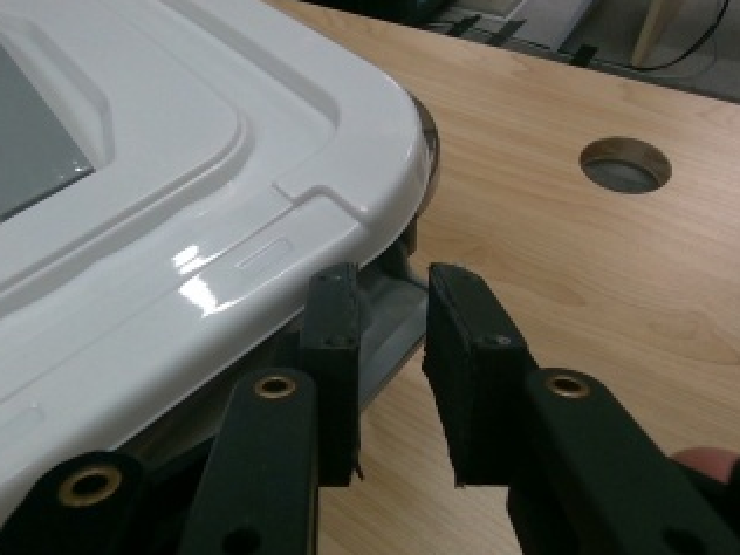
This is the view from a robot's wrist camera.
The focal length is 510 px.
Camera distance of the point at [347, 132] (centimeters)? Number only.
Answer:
12.9
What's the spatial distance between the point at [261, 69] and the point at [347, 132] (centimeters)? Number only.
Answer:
6.4
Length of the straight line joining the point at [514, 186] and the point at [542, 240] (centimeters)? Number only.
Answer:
4.2
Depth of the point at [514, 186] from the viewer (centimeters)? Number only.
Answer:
30.0
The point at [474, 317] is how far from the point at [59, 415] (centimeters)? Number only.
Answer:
6.7
